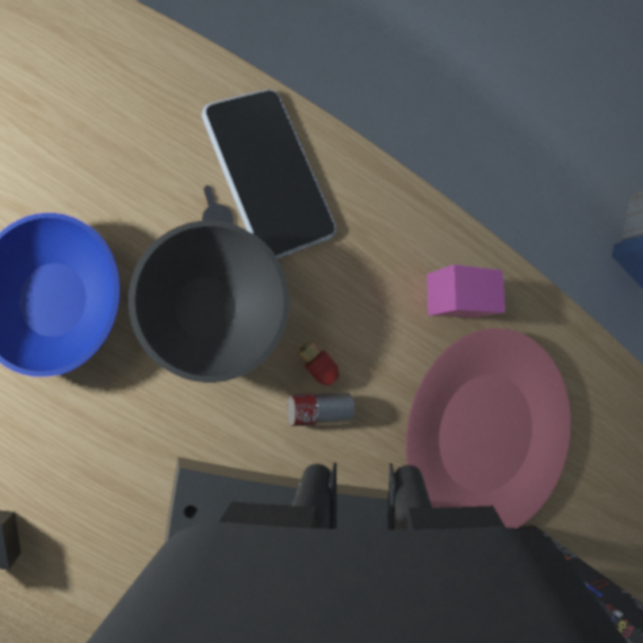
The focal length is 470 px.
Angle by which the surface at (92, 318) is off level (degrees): 42
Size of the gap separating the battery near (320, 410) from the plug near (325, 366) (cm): 0.6
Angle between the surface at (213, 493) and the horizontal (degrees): 0
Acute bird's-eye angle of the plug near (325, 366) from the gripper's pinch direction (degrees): 47
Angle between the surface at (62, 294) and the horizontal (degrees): 0
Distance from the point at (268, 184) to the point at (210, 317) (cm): 12.3
